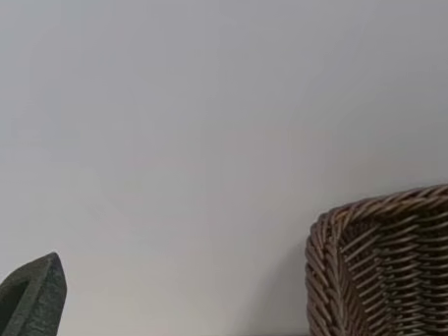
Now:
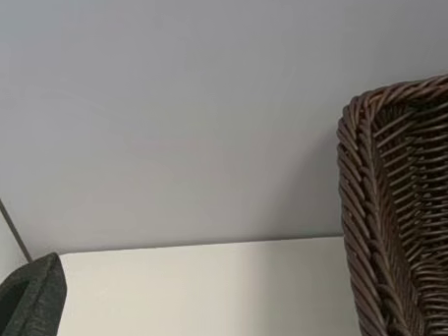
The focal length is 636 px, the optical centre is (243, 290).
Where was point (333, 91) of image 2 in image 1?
[297, 209]
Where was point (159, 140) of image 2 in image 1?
[137, 254]
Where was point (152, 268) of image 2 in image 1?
out of view
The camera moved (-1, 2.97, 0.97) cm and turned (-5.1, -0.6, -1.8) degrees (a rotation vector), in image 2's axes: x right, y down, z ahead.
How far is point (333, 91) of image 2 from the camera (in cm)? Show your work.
Match in image 1: (297, 209)
Lens distortion: small
With the camera's turn undone = (297, 209) rotated by (5.1, 0.6, 1.8) degrees = (308, 152)
Disparity in y = 152 - 91 = 61 px
Pixels from centre = 152 - 290 = -138 px
Depth = (focal length * move down - pixels from centre * move ahead) / disparity = (636 * 2.97 - (-138) * 0.97) / 61 = (1888.92 - (-133.86)) / 61 = 2022.78 / 61 = 33.2 cm
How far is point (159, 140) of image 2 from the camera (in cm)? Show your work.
Match in image 1: (137, 254)
Lens distortion: small
With the camera's turn undone = (137, 254) rotated by (5.1, 0.6, 1.8) degrees = (145, 194)
Disparity in y = 194 - 140 = 54 px
Pixels from centre = 194 - 290 = -96 px
Depth = (focal length * move down - pixels from centre * move ahead) / disparity = (636 * 2.97 - (-96) * 0.97) / 54 = (1888.92 - (-93.12)) / 54 = 1982.04 / 54 = 36.7 cm
